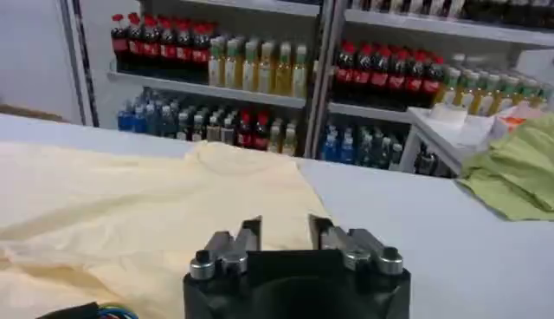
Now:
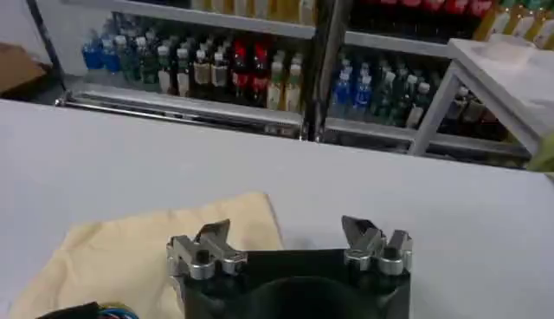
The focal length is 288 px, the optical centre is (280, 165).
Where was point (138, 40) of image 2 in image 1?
[163, 108]
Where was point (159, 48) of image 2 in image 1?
[180, 115]
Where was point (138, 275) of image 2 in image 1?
[185, 206]
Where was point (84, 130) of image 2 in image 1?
[145, 144]
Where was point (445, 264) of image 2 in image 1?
[371, 215]
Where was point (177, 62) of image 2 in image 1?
[193, 125]
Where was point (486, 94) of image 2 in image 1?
[434, 144]
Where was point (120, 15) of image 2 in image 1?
[150, 90]
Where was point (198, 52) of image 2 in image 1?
[211, 118]
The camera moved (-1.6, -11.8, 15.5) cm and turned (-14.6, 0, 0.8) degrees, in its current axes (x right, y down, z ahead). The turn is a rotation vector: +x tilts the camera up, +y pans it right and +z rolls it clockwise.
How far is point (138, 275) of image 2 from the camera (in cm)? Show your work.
In image 1: (185, 206)
Lens distortion: small
Without the rotation = (185, 206) rotated by (14.6, 0, -0.8) degrees = (185, 134)
Disparity in y = 134 - 275 = -141 px
Pixels from centre = 134 - 165 = -31 px
Depth = (focal length · move down - pixels from centre · move ahead) / disparity = (288 · (-11.8) - (-31) · 15.5) / (-141) = (-3398.4 - (-480.5)) / (-141) = -2917.9 / (-141) = 20.7 cm
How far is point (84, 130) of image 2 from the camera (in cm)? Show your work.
In image 1: (145, 144)
Lens distortion: small
Without the rotation = (145, 144) rotated by (14.6, 0, -0.8) degrees = (137, 69)
Disparity in y = 69 - 130 = -61 px
Pixels from centre = 69 - 165 = -96 px
Depth = (focal length · move down - pixels from centre · move ahead) / disparity = (288 · (-11.8) - (-96) · 15.5) / (-61) = (-3398.4 - (-1488)) / (-61) = -1910.4 / (-61) = 31.3 cm
